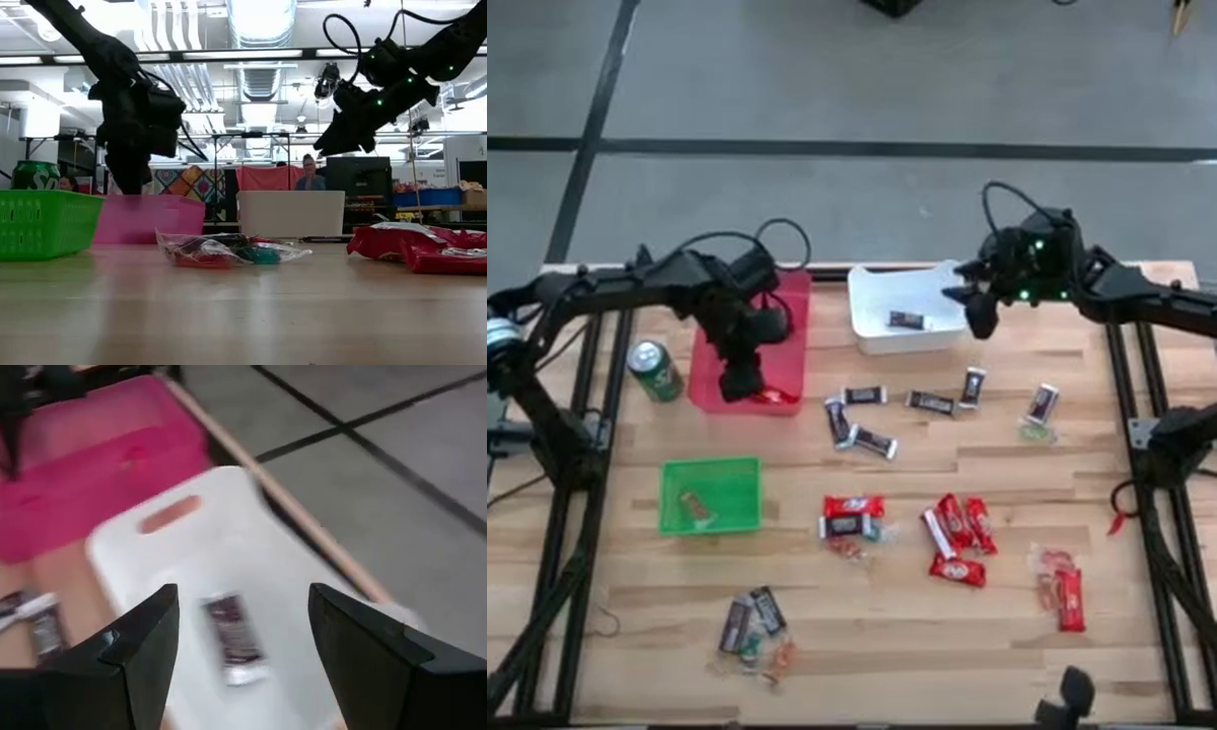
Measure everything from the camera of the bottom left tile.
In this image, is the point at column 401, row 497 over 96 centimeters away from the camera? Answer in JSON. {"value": true}
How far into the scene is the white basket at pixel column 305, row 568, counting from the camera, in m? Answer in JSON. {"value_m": 0.252}
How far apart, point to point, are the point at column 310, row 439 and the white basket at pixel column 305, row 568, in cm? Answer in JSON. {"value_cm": 171.4}
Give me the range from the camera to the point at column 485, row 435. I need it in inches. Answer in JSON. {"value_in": 69.3}
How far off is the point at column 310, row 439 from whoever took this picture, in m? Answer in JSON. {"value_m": 1.823}
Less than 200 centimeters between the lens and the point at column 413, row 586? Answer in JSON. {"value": true}
